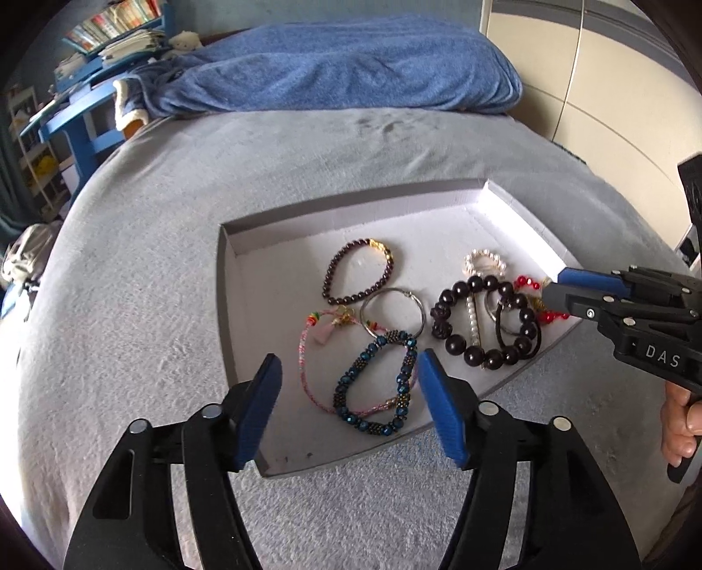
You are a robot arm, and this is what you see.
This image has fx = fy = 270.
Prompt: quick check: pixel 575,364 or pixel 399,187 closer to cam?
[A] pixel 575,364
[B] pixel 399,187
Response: A

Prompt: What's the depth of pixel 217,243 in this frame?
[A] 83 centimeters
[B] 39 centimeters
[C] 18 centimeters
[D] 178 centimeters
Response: C

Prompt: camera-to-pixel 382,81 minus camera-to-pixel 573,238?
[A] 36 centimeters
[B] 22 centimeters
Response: A

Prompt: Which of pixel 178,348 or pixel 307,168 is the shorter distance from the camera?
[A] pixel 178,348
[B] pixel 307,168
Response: A

